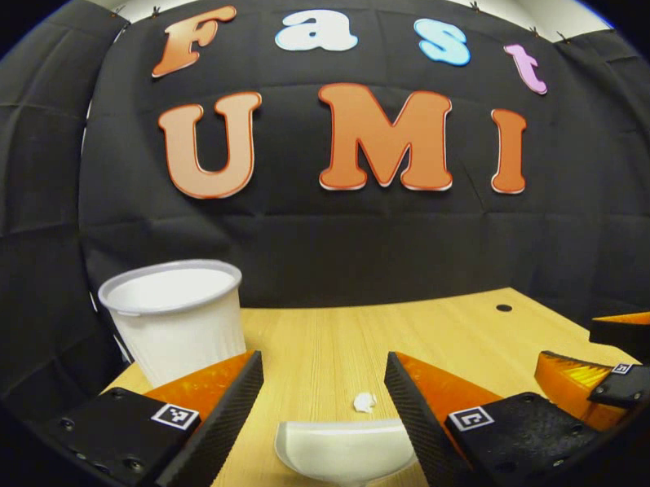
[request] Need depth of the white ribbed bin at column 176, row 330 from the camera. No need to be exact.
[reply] around 0.26 m
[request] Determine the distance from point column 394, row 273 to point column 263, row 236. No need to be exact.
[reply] around 0.34 m
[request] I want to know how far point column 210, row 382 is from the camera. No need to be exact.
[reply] around 0.10 m
